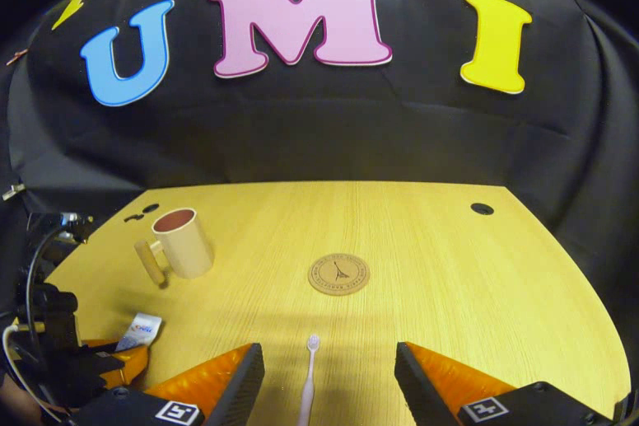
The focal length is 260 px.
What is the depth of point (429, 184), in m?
0.617
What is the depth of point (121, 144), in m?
0.563
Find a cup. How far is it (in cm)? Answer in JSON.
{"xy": [182, 243], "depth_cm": 34.6}
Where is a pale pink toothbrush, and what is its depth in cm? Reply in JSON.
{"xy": [305, 399], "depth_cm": 21.7}
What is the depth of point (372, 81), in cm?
44.4
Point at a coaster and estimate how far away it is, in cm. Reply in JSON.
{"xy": [338, 274], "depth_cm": 38.0}
